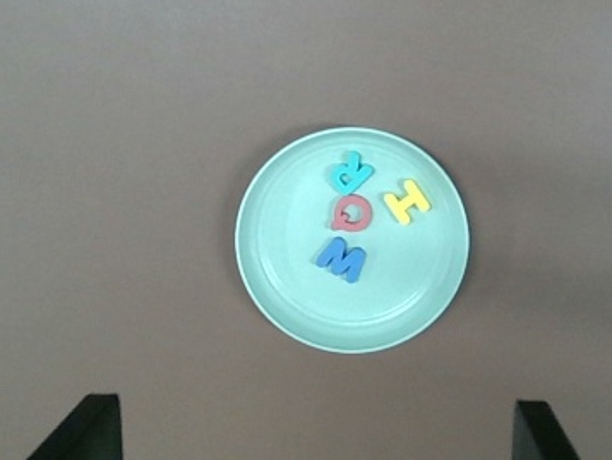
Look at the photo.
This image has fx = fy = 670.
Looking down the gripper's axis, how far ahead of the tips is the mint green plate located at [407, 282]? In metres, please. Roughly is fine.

around 0.43 m

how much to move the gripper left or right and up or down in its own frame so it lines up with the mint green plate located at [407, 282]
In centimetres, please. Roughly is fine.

5 cm to the right, 6 cm down

